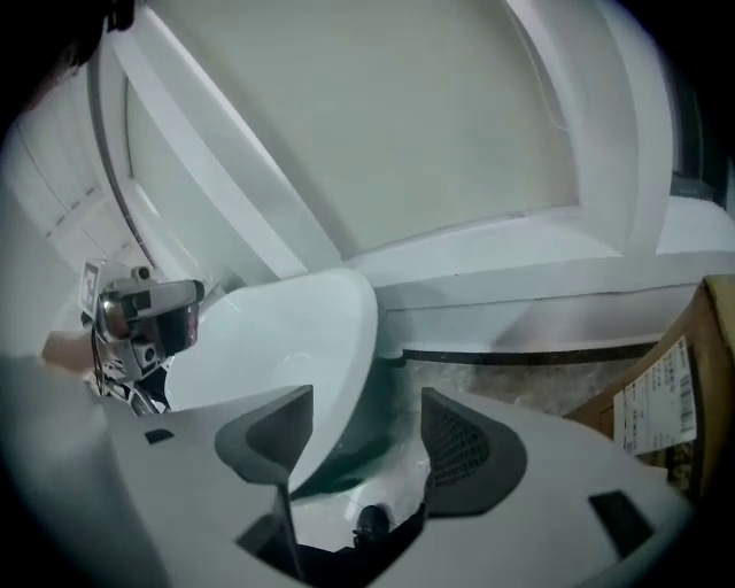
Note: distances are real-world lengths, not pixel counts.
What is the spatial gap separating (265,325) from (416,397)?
2.743ft

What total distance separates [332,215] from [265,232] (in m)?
0.237

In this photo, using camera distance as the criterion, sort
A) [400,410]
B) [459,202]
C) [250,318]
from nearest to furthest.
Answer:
[459,202] → [400,410] → [250,318]

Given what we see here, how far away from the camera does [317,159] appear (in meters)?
0.432

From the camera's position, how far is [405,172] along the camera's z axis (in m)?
0.387

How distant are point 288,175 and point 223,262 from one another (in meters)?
1.084

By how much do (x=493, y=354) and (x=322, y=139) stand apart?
0.835m

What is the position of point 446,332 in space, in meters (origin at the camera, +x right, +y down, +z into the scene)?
(0.257, 0.103, 0.509)

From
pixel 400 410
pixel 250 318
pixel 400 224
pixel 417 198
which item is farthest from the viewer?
pixel 250 318

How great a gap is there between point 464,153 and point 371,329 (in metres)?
0.439

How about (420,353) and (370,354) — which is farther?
(420,353)

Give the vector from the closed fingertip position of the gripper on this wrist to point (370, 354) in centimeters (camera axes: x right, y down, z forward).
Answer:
(1.5, 2.0, 11.9)

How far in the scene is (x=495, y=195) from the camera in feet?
1.090

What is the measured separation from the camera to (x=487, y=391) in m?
0.464

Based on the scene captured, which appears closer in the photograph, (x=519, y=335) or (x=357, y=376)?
(x=357, y=376)

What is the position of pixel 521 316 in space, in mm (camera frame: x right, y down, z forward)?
(394, 42, 345)

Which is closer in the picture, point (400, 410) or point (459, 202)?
point (459, 202)

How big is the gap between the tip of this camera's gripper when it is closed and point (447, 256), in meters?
0.389

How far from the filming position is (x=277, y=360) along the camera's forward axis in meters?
0.963

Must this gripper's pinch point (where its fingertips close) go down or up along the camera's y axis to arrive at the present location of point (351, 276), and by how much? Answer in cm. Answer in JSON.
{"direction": "up", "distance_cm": 10.6}

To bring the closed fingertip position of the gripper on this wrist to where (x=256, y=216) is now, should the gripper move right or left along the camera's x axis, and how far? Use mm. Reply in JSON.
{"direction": "left", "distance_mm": 334}

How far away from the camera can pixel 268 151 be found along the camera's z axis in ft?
1.458

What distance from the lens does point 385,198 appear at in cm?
46.4

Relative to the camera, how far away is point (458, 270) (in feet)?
1.118

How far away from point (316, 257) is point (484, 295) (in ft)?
1.784

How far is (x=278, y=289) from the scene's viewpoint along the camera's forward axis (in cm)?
65.5

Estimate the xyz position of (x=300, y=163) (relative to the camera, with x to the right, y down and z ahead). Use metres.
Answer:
(-0.205, -0.438, 0.457)
